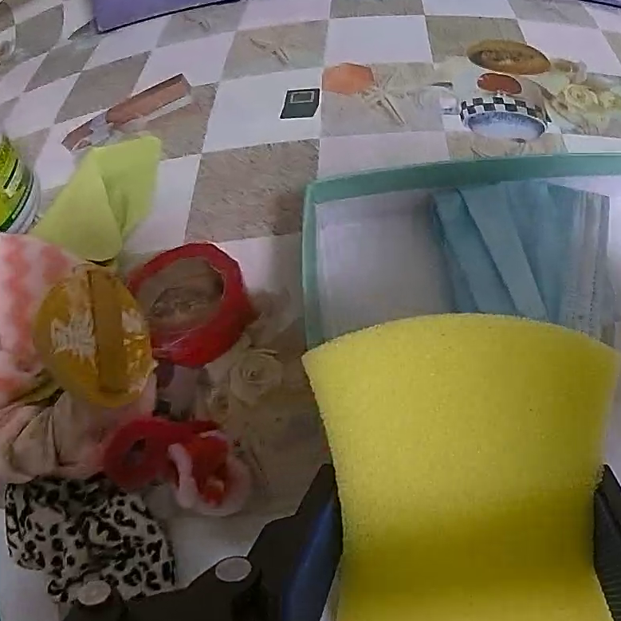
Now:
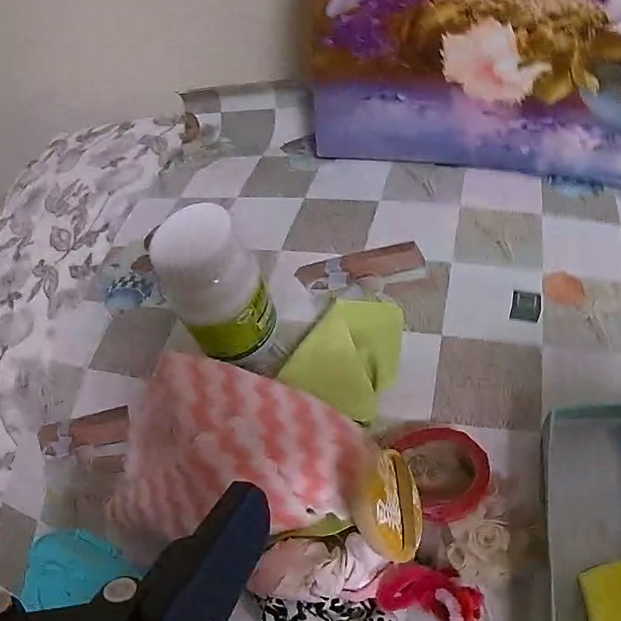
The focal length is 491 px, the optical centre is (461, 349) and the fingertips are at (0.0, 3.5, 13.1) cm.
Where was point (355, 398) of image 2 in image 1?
[97, 240]
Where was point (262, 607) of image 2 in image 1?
[3, 509]
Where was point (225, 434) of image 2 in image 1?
out of view
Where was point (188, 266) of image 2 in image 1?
out of view
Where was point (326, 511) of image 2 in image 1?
[40, 366]
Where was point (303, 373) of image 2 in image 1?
[45, 228]
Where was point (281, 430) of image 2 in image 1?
out of view
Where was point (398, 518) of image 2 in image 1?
[90, 345]
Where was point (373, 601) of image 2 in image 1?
[106, 477]
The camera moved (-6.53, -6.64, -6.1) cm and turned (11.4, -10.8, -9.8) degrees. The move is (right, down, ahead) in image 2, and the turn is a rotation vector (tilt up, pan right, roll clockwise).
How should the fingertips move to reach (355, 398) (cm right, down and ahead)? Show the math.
Match in image 1: (97, 240)
Lens distortion: too large to triangulate
Estimated depth ≈ 27.9 cm
Right of the camera ≈ -6.2 cm
Down from the camera ≈ 2.8 cm
From the fingertips = (right, down, depth) - fingertips = (-6.2, 2.8, 27.9) - (0.0, 3.5, 13.1) = (-6.2, -0.7, 14.8) cm
Between the fingers? no
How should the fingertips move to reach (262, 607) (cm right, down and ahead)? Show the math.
Match in image 1: (3, 509)
Lens distortion: too large to triangulate
Estimated depth ≈ 20.4 cm
Right of the camera ≈ -9.8 cm
Down from the camera ≈ 12.7 cm
From the fingertips = (right, down, depth) - fingertips = (-9.8, 12.7, 20.4) - (0.0, 3.5, 13.1) = (-9.8, 9.2, 7.3) cm
Between the fingers? no
